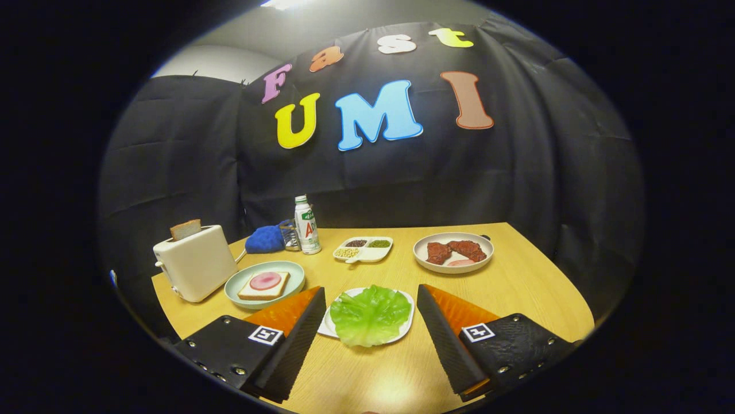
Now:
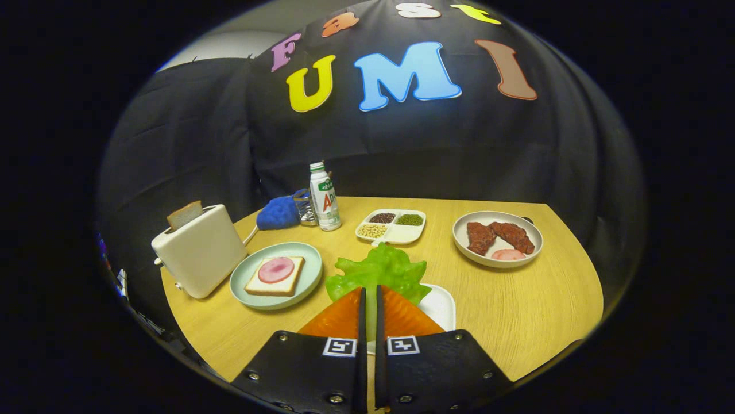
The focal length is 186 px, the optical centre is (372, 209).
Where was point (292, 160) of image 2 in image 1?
[277, 194]
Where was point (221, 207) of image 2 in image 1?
[218, 227]
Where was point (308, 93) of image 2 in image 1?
[294, 130]
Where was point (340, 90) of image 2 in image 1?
[322, 129]
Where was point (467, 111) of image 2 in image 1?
[429, 146]
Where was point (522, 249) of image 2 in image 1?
[475, 259]
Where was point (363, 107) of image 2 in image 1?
[341, 146]
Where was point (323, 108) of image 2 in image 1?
[307, 146]
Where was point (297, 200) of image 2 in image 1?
[282, 228]
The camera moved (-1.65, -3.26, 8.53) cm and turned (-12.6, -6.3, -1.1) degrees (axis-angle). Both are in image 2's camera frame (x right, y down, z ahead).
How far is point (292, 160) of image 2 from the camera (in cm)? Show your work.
Match in image 1: (277, 194)
Lens distortion: too large to triangulate
Depth ~ 81.9 cm
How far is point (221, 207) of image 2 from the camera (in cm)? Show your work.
Match in image 1: (218, 227)
Lens distortion: too large to triangulate
Depth ~ 31.2 cm
